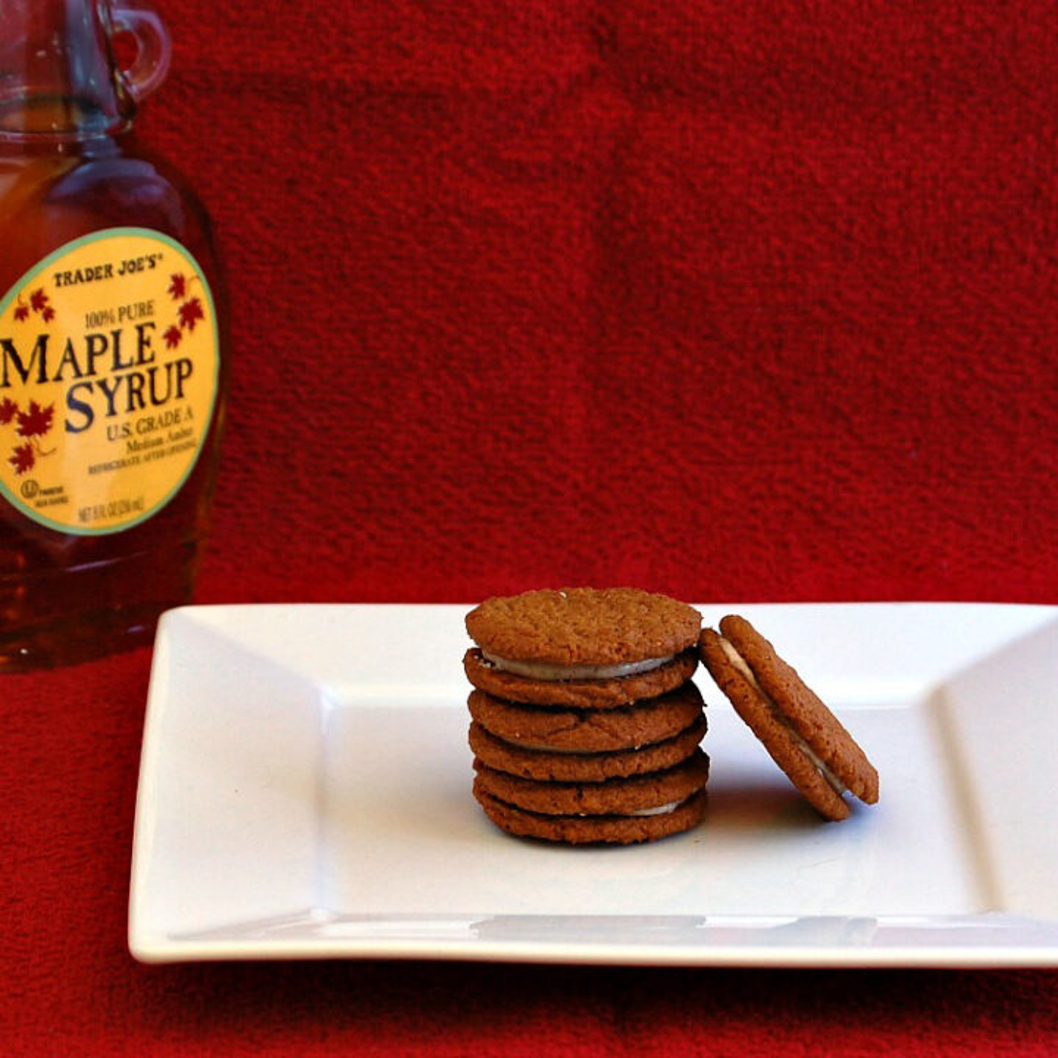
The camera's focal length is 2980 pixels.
Query: Measure longest side of the top cookie at column 584, row 626.
Result: ~0.059 m
Query: Let's figure out how wide the stack of cookies is.
Result: ~0.058 m
Query: What size is the leaning sandwich cookie at column 788, row 719 along its longest edge?
Result: ~0.060 m
